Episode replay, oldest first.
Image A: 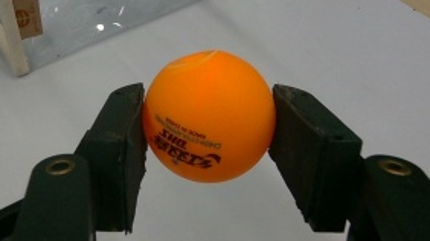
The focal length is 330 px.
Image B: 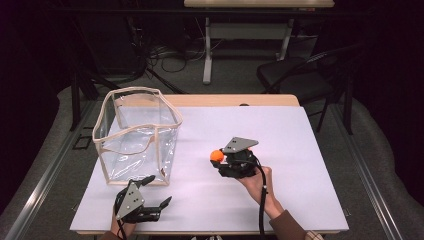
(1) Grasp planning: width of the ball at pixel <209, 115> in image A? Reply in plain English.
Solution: About 3.3 cm.
